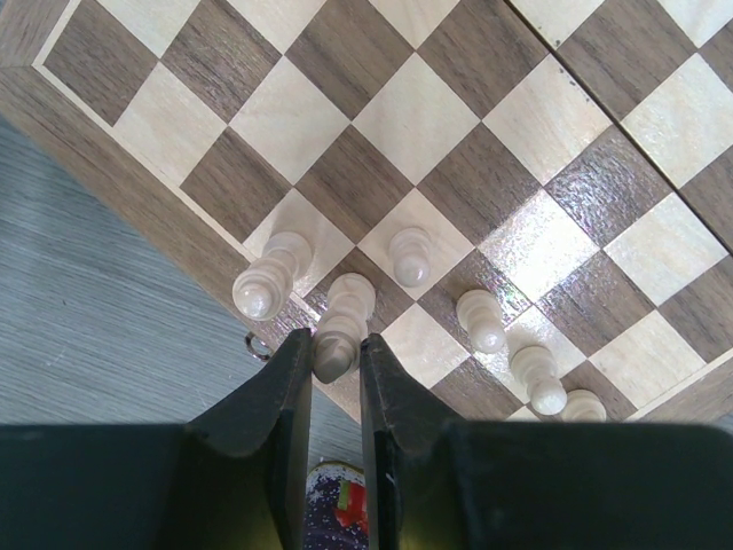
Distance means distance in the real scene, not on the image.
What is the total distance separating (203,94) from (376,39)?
61 mm

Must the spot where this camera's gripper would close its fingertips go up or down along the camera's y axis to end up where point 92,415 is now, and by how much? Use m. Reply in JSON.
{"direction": "down", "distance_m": 0.052}

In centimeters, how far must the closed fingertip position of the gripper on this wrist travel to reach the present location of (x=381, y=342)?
2.5

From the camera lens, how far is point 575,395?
190mm

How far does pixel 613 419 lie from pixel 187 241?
0.587 feet

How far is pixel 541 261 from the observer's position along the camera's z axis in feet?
0.584

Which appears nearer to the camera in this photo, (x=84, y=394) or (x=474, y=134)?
(x=474, y=134)

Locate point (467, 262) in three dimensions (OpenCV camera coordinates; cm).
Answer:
(3.6, -0.4, 18.0)

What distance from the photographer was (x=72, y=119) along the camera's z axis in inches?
6.80

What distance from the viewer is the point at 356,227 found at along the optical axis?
0.586 ft

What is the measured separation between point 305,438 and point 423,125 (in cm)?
11.0

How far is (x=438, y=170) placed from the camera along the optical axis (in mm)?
170

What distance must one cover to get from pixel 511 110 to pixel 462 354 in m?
0.089

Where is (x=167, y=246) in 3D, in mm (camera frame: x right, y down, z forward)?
(-76, -11, 186)

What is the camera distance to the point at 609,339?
0.186m

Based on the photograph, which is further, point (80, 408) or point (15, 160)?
point (80, 408)

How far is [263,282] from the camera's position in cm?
13.9

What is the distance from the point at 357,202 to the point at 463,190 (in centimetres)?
3.6

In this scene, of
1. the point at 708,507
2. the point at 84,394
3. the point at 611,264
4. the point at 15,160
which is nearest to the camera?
the point at 708,507

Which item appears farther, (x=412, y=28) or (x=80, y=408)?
(x=80, y=408)

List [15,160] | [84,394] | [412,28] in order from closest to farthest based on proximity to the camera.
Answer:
[412,28], [15,160], [84,394]

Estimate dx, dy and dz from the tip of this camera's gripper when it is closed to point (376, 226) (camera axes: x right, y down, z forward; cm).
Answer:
(1.3, -3.7, 2.9)

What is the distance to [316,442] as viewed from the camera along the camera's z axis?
0.787ft

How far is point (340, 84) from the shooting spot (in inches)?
6.42

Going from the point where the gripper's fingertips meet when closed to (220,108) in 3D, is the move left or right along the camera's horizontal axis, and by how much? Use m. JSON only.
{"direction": "left", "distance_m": 0.040}

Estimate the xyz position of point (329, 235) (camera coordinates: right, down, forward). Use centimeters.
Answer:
(-1.4, -1.4, 18.0)

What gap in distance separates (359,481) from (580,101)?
0.610 feet
